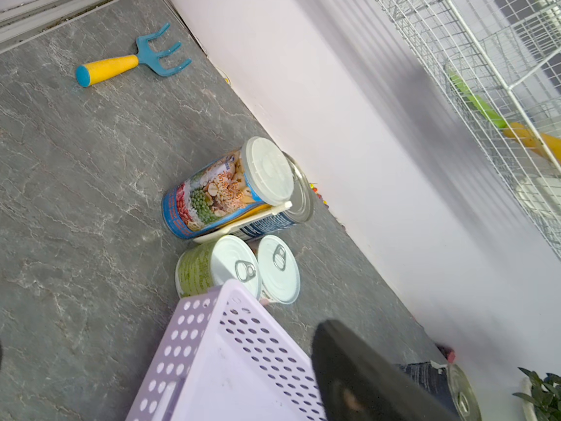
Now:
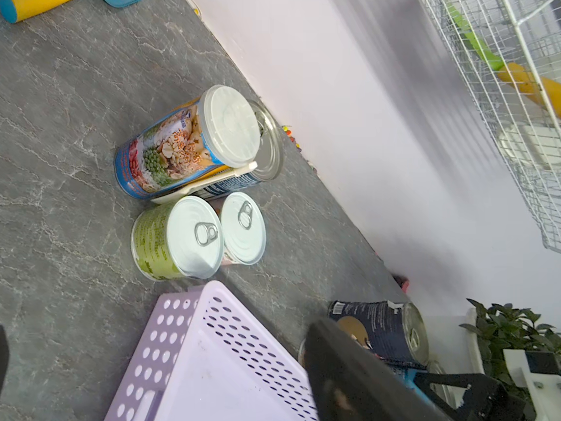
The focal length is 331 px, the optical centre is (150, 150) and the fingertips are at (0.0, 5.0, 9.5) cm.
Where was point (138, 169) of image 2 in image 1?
[185, 207]
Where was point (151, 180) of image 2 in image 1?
[196, 218]
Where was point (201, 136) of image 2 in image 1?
[243, 176]
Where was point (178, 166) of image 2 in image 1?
[222, 203]
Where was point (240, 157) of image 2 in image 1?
[277, 195]
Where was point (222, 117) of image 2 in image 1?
[261, 161]
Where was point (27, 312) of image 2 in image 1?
[91, 328]
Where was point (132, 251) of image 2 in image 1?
[176, 285]
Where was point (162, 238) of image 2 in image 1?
[206, 271]
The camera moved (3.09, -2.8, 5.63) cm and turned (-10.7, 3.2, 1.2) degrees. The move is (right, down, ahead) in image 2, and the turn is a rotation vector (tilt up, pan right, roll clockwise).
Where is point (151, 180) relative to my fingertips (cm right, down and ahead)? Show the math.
In image 1: (196, 218)
Lens distortion: small
Without the rotation = (196, 218) rotated by (10.7, -3.2, -1.2) degrees = (177, 154)
Parallax in x = 177 - 151 = 26 px
Pixels from centre = 177 - 150 = 27 px
Depth = (focal length × move right - pixels from centre × move ahead) / parallax = (331 × 3.09 - 27 × 5.63) / 26 = (1022.79 - 152.01) / 26 = 870.78 / 26 = 33.5 cm
Right of the camera = (x - centre x) × depth / focal length = (151 - 150) × 33.5 / 331 = 0.1 cm
Down from the camera = (y - centre y) × depth / focal length = (180 - 150) × 33.5 / 331 = 3.0 cm
Offset = (right, down, depth) - fingertips = (0.1, 3.0, 33.5) - (0.0, 5.0, 9.5) = (0.1, -2.0, 24.0) cm
Is that point where the fingertips would close? no
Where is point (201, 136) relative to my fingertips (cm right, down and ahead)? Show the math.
In image 1: (243, 176)
Lens distortion: small, but non-square pixels can throw off triangulation
Depth ≈ 26.3 cm
Right of the camera = (x - centre x) × depth / focal length = (201 - 150) × 26.3 / 331 = 4.1 cm
Down from the camera = (y - centre y) × depth / focal length = (136 - 150) × 26.3 / 331 = -1.1 cm
Offset = (right, down, depth) - fingertips = (4.1, -1.1, 26.3) - (0.0, 5.0, 9.5) = (4.1, -6.1, 16.8) cm
Is that point where the fingertips would close? no
